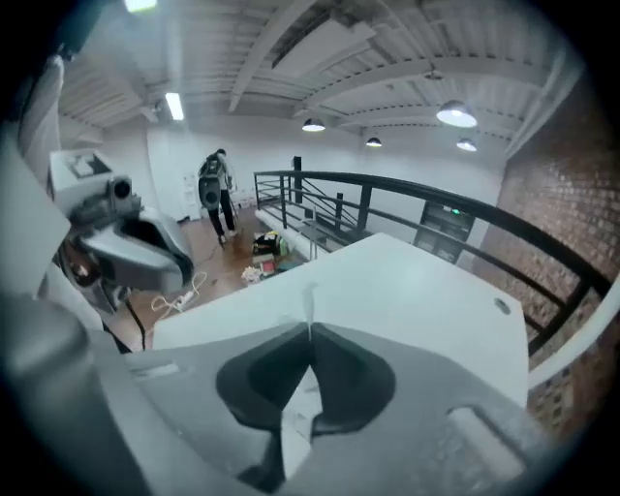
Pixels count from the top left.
(1) in the picture how much farther away the person at pixel column 227, row 204 is than pixel column 203, row 268
Answer in a sentence.
Solution: From the viewpoint, the person at pixel column 227, row 204 is farther than pixel column 203, row 268 by approximately 1.6 ft.
(2) what depth is pixel column 306, row 309 at
Answer in a sentence.
Solution: Pixel column 306, row 309 has a depth from the camera of 0.9 ft.
(3) Estimate the distance from the camera to pixel column 257, row 125. Answer in a sentence.
Solution: The range from the camera to pixel column 257, row 125 is 10.7 ft.
(4) the depth at pixel column 281, row 292? Answer in a sentence.
Solution: Measured from the camera, pixel column 281, row 292 is 1.0 ft away.
(5) Find the real distance, not the image one, between the person at pixel column 227, row 204 and pixel column 284, row 120. Answer in a sentence.
Solution: The distance separating the person at pixel column 227, row 204 and pixel column 284, row 120 is roughly 11.8 ft.
